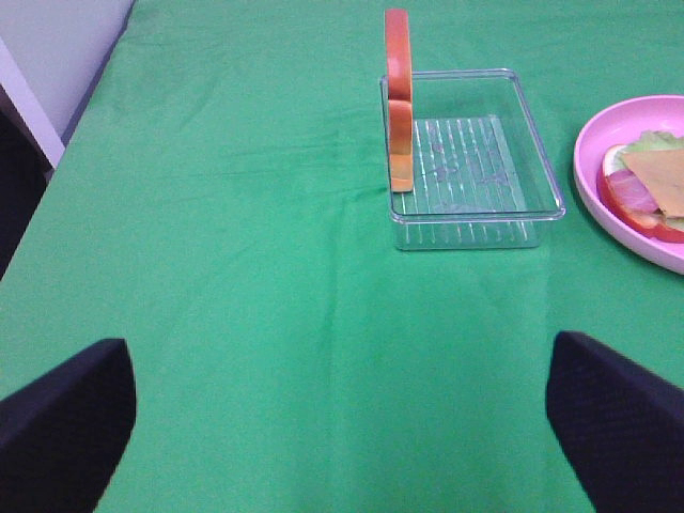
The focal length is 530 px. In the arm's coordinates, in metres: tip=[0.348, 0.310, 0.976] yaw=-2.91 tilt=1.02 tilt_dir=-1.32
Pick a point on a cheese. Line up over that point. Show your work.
Cheese: pixel (658, 168)
Going straight down, the gripper lands: below the picture
Error right in the picture: about 0.265 m
Error up in the picture: about 0.266 m
Picture right, in the arm's axes = (cos(yaw), sin(yaw)) = (cos(-2.91), sin(-2.91)) = (-0.973, -0.230)
Picture up, in the arm's axes = (-sin(yaw), cos(yaw)) = (0.230, -0.973)
Move = error right * picture right + error up * picture up = 0.265 * (-0.973, -0.230) + 0.266 * (0.230, -0.973) = (-0.197, -0.320) m
New position = tip + move = (0.348, 0.310) + (-0.197, -0.320) = (0.151, -0.010) m
Distance to move = sqrt((-0.197)^2 + (-0.320)^2) = 0.376 m
Lined up before the move (within 0.02 m)? 0.376 >= 0.02, so no
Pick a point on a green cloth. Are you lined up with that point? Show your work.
Green cloth: pixel (324, 369)
Going straight down, the gripper lands: below the picture
Error right in the picture: about -0.016 m
Error up in the picture: about 0.106 m
Picture right, in the arm's axes = (cos(yaw), sin(yaw)) = (cos(-2.91), sin(-2.91)) = (-0.973, -0.230)
Picture up, in the arm's axes = (-sin(yaw), cos(yaw)) = (0.230, -0.973)
Move = error right * picture right + error up * picture up = -0.016 * (-0.973, -0.230) + 0.106 * (0.230, -0.973) = (0.040, -0.099) m
New position = tip + move = (0.348, 0.310) + (0.040, -0.099) = (0.388, 0.211) m
Distance to move = sqrt(0.040^2 + (-0.099)^2) = 0.107 m
Lined up (within 0.02 m)? 0.107 >= 0.02, so no
